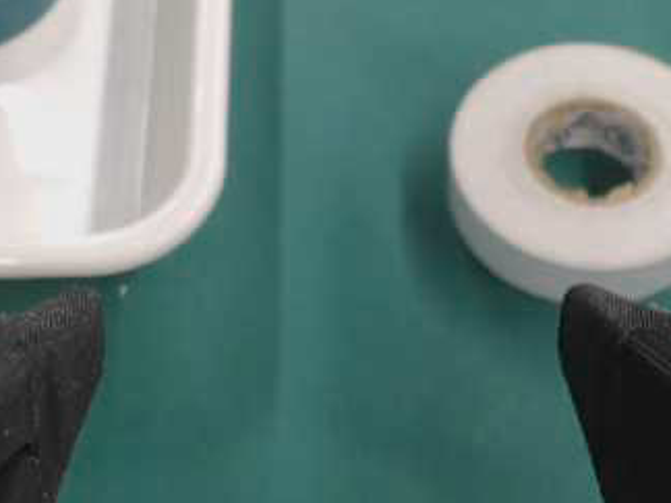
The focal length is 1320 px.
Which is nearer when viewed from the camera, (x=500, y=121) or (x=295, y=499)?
(x=295, y=499)

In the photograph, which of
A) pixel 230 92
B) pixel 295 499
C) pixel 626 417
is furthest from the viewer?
pixel 230 92

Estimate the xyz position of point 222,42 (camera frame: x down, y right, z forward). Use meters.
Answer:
(-0.055, -0.030, 0.350)

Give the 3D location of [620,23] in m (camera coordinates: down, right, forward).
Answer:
(-0.070, 0.087, 0.406)

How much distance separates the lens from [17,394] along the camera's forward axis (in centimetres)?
13.3

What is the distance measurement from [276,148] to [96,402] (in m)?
0.093

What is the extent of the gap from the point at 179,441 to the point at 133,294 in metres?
0.045

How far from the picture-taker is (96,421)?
1.102 ft

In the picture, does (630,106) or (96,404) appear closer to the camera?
(96,404)

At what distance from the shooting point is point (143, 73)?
1.293ft

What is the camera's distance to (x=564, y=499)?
324 millimetres

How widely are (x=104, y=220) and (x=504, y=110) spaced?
0.115 m

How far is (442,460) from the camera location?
330 mm

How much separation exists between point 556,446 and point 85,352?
19.6 cm

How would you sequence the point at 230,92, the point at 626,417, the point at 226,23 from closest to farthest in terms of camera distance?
the point at 626,417 < the point at 226,23 < the point at 230,92

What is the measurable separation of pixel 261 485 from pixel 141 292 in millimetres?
65

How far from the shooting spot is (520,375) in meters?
0.342

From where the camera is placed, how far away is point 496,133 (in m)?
0.362

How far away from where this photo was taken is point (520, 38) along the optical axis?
0.403 meters

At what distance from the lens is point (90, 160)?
378mm

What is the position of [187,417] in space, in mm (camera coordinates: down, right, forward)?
(42, -38, 337)

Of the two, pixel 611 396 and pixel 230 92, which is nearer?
pixel 611 396

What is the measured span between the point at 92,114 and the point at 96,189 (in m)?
0.027
